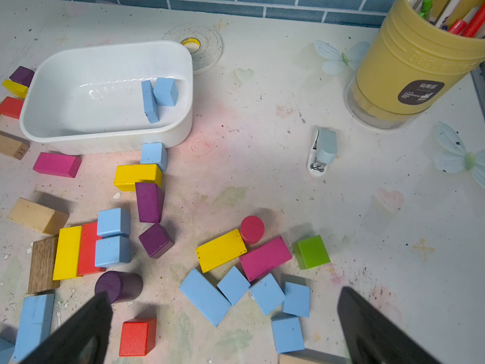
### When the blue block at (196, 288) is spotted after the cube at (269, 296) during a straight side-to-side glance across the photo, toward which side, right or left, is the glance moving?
left

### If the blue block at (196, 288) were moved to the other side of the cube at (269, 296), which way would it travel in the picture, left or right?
right

